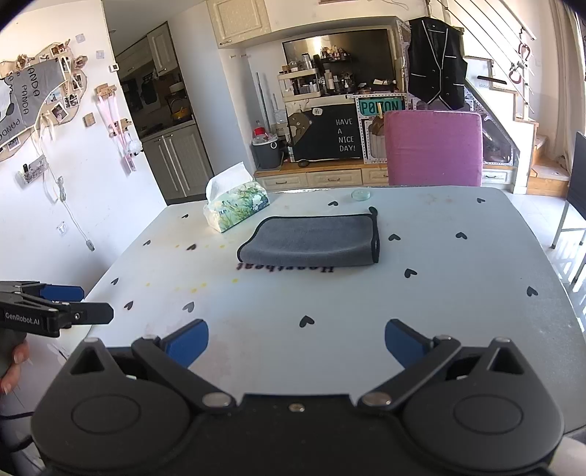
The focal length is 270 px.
depth order pixel (x=196, y=281) vs pixel (x=305, y=178) - farther - Pixel (x=305, y=178).
closer to viewer pixel (x=89, y=101) vs pixel (x=170, y=160) - Pixel (x=89, y=101).
nearer of pixel (x=347, y=114) and pixel (x=290, y=167) - Pixel (x=347, y=114).
real distance pixel (x=89, y=101) to pixel (x=347, y=114) - 1.81 m.
pixel (x=360, y=33) observed depth - 1.75 m.
distance between pixel (x=170, y=160) and pixel (x=360, y=33) - 2.26 m.
